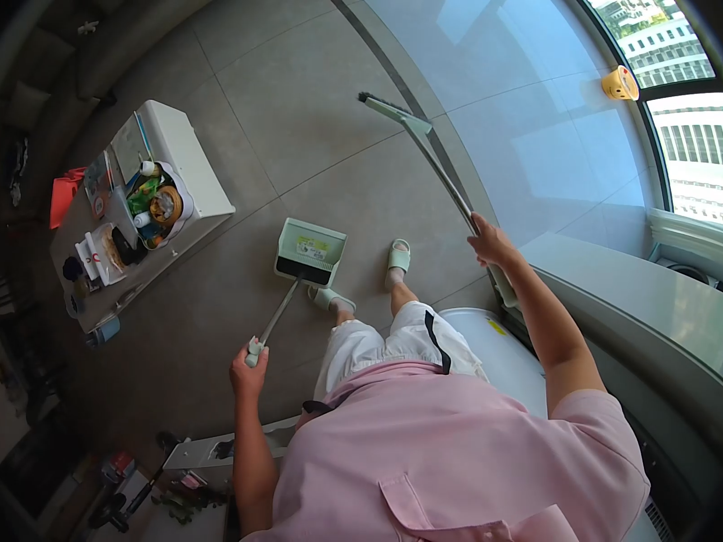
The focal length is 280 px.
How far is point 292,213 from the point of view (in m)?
1.196

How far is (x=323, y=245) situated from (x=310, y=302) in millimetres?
281

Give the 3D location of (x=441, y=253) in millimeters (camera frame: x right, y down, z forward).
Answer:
(372, -82, 1257)

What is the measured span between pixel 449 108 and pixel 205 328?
1.686 meters

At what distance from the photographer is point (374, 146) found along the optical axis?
115.7cm

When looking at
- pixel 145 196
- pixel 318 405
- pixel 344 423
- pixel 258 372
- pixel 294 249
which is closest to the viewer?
pixel 344 423

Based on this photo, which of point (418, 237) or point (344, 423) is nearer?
point (344, 423)

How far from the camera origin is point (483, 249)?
0.470 meters

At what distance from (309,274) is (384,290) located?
360mm

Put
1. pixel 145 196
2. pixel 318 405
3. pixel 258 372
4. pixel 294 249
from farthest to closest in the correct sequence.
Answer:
1. pixel 294 249
2. pixel 145 196
3. pixel 258 372
4. pixel 318 405

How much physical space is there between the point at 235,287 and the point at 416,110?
3.785 ft

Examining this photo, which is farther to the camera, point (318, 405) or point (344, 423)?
point (318, 405)

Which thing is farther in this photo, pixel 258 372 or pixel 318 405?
pixel 258 372

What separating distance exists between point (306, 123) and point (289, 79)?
25.0 centimetres

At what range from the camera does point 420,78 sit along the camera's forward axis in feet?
3.416

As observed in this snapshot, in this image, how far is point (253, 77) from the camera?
3.282 feet

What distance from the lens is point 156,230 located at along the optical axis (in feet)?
2.613

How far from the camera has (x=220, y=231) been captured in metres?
1.139

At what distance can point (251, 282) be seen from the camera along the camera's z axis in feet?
3.946

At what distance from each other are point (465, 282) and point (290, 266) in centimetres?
80.9

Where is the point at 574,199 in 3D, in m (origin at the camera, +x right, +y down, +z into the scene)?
(1.165, -0.387, 1.143)

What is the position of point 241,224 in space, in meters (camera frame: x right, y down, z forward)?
(-0.540, -0.208, 1.159)

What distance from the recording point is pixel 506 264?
1.385 feet
